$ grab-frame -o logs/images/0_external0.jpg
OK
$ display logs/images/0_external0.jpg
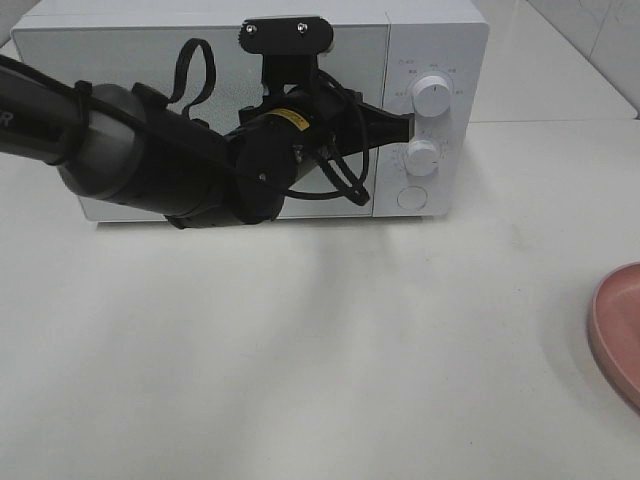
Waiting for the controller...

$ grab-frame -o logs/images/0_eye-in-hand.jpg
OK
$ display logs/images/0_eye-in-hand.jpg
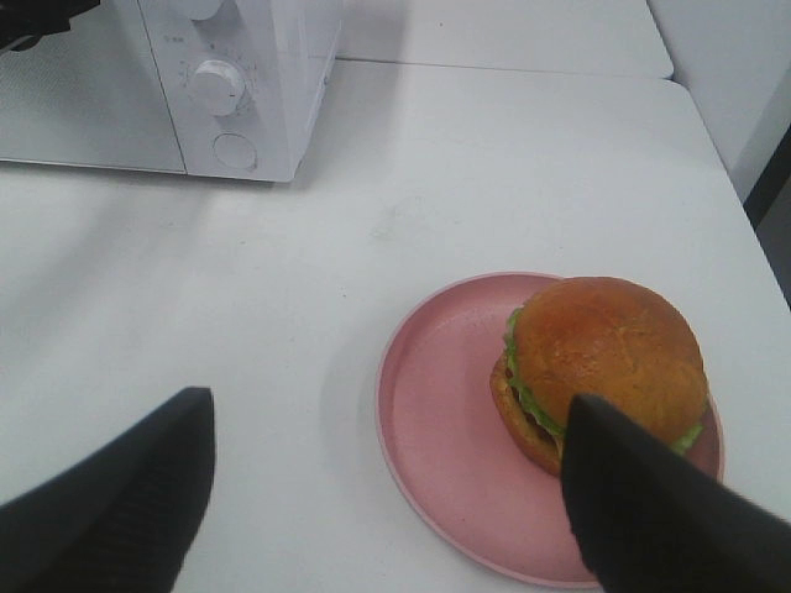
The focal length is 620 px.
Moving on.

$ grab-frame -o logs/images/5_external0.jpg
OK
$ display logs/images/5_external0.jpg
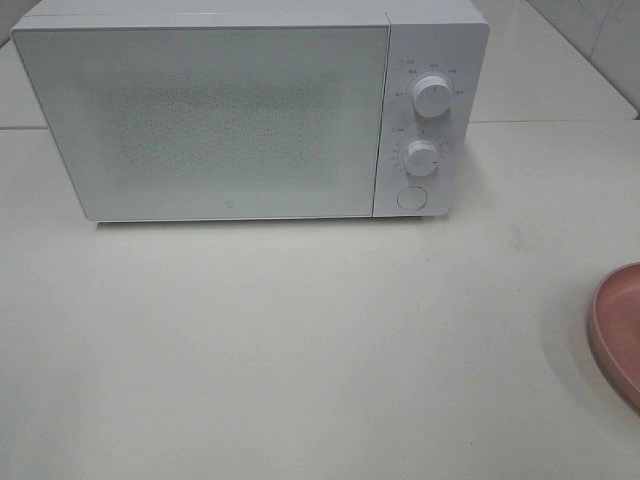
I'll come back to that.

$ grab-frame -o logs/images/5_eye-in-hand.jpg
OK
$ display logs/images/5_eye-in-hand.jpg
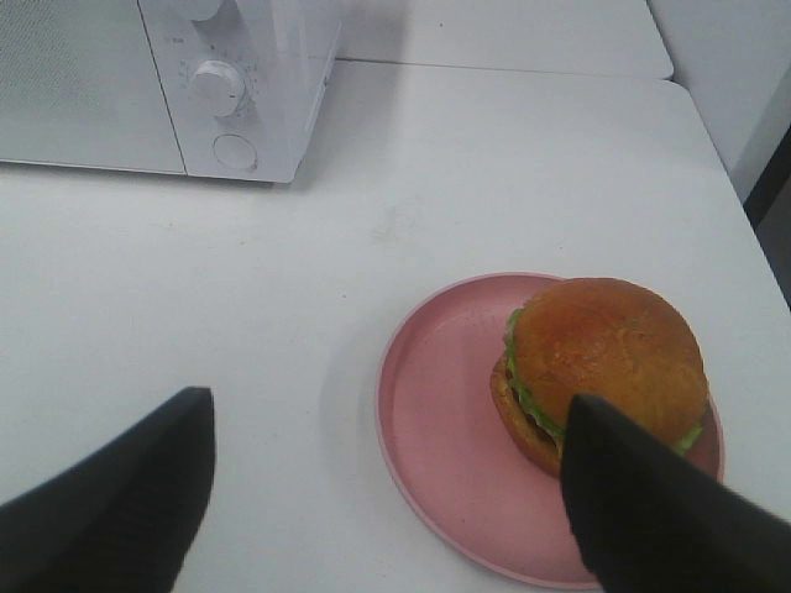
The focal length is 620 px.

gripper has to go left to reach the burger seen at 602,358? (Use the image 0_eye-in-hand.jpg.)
no
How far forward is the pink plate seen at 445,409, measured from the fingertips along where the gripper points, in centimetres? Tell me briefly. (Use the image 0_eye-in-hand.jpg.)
22.7 cm or so.
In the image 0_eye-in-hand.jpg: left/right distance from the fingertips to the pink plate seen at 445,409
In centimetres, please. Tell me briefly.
Should be 3.5 cm right.
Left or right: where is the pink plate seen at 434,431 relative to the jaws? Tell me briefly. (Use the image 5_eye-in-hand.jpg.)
Right!
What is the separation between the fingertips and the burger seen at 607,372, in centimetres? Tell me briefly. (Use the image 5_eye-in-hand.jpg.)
I'd put it at 20.5 cm.
